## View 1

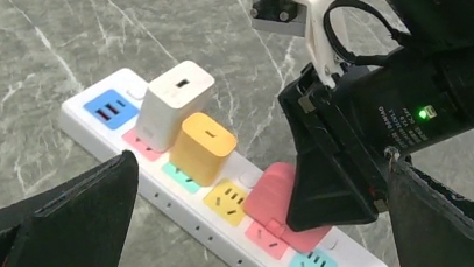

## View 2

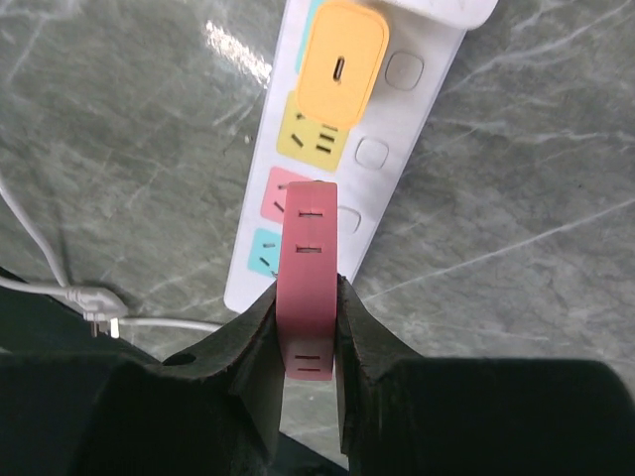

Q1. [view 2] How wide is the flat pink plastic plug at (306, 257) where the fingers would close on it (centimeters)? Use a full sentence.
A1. Width-wise, the flat pink plastic plug at (306, 257) comes in at 1.6 cm.

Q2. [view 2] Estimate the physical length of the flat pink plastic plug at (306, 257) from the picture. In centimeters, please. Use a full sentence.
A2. Lengthwise, the flat pink plastic plug at (306, 257) comes in at around 6.4 cm.

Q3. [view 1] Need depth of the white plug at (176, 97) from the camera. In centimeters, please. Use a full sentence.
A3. The depth at the white plug at (176, 97) is 34.3 cm.

